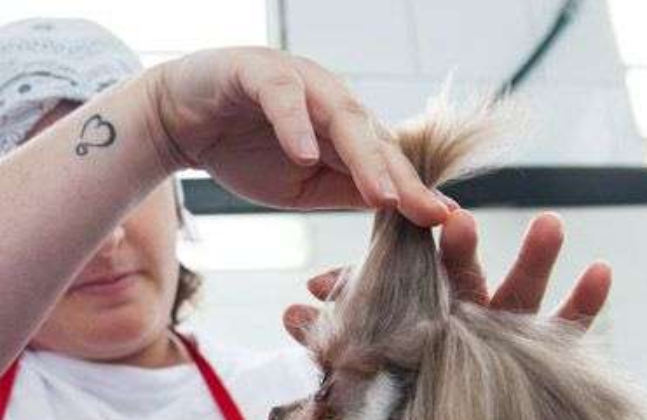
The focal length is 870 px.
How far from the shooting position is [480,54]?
256 centimetres

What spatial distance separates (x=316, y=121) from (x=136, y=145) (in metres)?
0.11

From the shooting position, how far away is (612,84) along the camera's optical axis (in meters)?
2.62

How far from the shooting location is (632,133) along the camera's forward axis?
253 cm

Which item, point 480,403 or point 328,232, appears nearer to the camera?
point 480,403

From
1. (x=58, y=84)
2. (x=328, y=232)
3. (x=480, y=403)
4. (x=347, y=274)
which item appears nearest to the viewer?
(x=480, y=403)

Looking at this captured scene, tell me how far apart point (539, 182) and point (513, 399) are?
1353 mm

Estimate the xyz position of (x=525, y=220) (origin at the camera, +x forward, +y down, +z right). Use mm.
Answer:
(1783, 27, 386)

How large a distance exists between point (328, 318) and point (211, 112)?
0.14m

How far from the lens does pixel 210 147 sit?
570 mm

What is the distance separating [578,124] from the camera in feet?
8.25

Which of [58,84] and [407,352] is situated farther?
[58,84]

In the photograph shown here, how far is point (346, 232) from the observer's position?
1.91 metres

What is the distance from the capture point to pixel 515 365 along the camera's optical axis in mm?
477

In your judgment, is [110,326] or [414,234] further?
[110,326]

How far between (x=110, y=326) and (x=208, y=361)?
0.16m

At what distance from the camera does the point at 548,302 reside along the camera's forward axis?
153cm

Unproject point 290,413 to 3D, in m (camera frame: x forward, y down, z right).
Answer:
(0.52, 0.12, -0.02)

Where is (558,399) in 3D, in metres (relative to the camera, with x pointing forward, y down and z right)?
(0.48, 0.10, 0.12)

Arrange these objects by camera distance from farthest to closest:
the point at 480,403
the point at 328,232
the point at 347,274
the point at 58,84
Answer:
1. the point at 328,232
2. the point at 58,84
3. the point at 347,274
4. the point at 480,403

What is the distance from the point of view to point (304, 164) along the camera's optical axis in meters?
0.49

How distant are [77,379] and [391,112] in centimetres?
155

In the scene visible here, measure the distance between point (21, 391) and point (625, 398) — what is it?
0.63m
